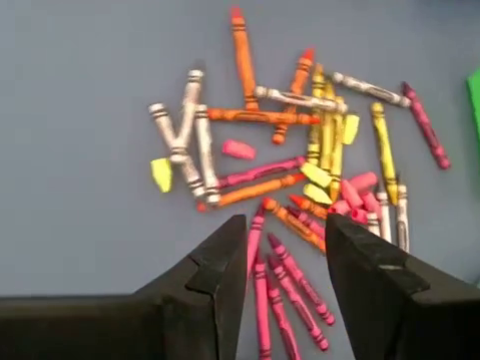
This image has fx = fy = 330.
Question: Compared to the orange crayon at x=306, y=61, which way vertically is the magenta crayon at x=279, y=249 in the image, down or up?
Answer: down

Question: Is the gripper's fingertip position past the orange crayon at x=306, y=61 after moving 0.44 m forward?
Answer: yes

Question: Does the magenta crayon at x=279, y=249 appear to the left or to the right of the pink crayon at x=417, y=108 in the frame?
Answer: left

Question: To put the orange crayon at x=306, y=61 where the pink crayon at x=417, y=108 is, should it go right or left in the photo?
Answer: right

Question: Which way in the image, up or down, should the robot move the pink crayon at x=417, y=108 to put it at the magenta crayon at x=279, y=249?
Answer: down

